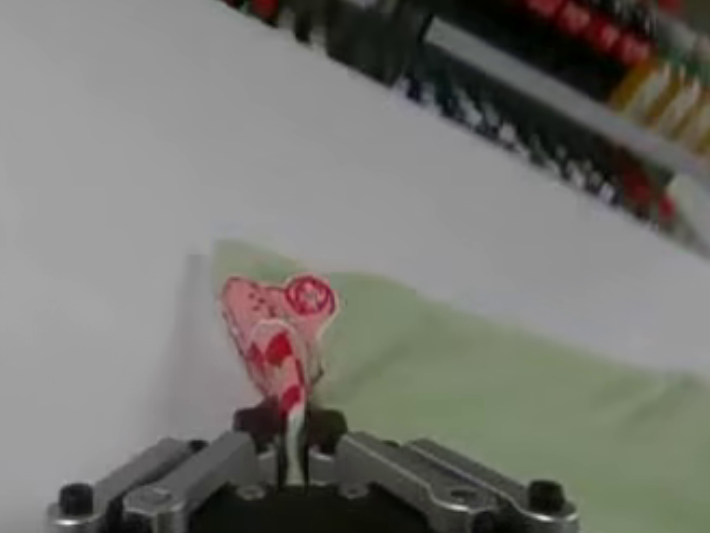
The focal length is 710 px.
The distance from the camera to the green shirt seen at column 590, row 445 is 370 millimeters.
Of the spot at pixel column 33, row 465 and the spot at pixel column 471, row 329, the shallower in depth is the spot at pixel column 33, row 465.
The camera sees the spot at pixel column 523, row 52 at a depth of 1418 millimeters.
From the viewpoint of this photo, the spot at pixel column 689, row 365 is 497 millimeters away.
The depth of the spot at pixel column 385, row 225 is 406 millimeters.
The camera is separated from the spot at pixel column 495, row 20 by 1380 millimeters.
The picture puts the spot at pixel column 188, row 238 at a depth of 295 millimeters.
